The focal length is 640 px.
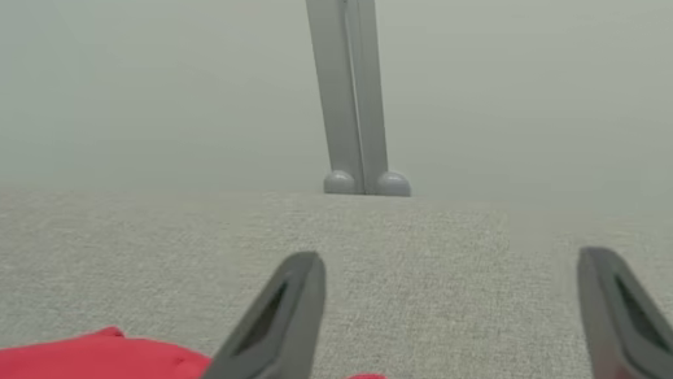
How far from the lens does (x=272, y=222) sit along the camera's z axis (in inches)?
16.41

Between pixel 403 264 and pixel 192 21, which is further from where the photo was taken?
pixel 192 21

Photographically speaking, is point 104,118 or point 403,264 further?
point 104,118

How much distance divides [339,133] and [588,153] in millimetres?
287

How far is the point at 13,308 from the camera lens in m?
0.358

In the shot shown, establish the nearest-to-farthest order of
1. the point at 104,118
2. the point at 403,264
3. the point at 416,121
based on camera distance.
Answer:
the point at 403,264
the point at 416,121
the point at 104,118

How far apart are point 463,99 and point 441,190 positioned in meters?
0.115

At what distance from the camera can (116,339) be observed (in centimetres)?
24.0

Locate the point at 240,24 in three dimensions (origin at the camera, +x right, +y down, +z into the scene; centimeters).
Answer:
(-10.4, -18.3, 74.1)

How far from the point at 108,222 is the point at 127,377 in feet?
0.794

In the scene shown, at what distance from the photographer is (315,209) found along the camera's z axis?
428 mm

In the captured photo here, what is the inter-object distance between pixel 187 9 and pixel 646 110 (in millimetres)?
513

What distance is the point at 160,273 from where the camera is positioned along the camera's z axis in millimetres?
375

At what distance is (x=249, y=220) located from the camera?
42.4 cm

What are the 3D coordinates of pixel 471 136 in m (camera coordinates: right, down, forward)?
(0.152, -0.059, 0.711)

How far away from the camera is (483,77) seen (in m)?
0.677

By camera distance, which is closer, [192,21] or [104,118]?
[192,21]

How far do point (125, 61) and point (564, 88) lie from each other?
20.29 inches

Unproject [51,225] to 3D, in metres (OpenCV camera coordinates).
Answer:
(-0.186, 0.024, 0.449)

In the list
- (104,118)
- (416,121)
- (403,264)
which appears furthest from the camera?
(104,118)

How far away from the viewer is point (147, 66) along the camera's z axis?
80.5cm

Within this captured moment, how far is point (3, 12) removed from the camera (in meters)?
0.835

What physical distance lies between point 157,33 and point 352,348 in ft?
1.929
